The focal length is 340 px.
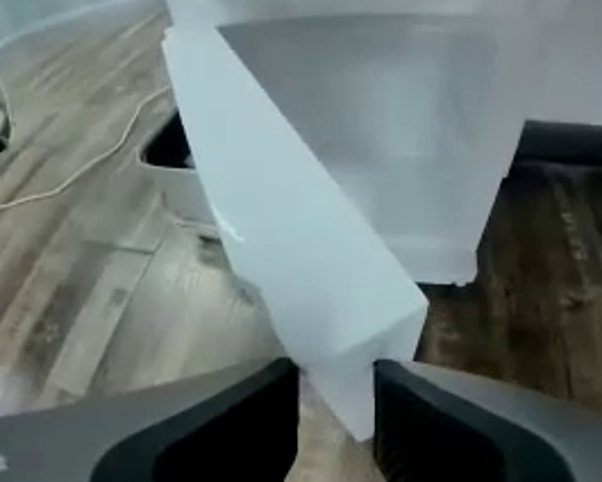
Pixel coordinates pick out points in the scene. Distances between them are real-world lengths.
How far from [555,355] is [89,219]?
0.896 meters

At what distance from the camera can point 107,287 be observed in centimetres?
60.5

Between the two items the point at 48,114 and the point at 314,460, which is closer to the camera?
the point at 314,460

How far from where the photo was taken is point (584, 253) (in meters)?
0.451

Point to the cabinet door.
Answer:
(291,198)

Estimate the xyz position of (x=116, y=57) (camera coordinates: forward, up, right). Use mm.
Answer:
(1304, 775, -835)

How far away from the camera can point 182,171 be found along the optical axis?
1.495ft

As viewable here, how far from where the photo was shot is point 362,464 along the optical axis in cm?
36.4

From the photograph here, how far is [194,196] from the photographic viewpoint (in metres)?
0.496

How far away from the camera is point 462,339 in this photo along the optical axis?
434 millimetres

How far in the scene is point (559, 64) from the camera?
0.400 metres

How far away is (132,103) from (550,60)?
1131 millimetres

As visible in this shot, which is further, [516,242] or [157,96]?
[157,96]

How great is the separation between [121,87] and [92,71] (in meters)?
0.354

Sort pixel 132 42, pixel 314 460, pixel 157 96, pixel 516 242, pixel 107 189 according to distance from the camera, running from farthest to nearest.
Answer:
pixel 132 42 > pixel 157 96 > pixel 107 189 > pixel 516 242 > pixel 314 460

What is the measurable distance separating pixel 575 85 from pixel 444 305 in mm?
418

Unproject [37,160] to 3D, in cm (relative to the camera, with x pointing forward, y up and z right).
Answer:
(92.6, 22.1, -82.6)

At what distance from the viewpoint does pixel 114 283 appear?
1.994ft
